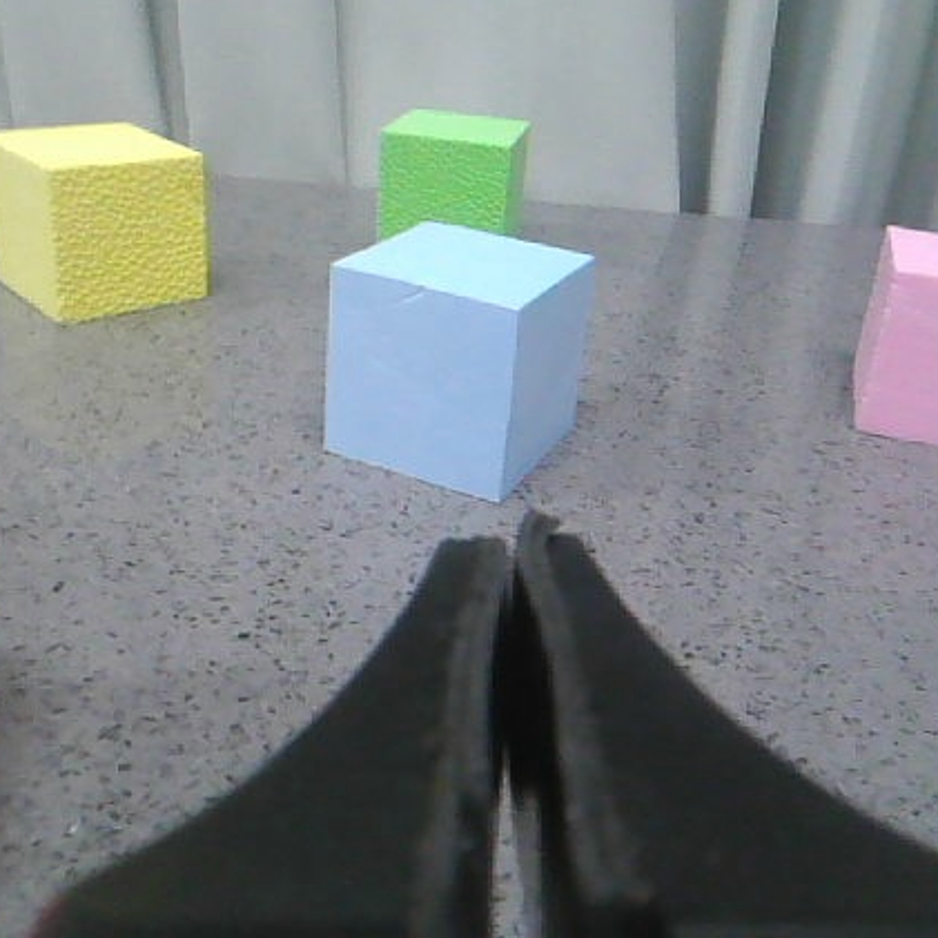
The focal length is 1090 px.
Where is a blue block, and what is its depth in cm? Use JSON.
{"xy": [457, 324], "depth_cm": 30.0}
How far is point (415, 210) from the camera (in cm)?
50.4
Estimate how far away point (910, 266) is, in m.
0.364
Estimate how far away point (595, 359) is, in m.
0.421
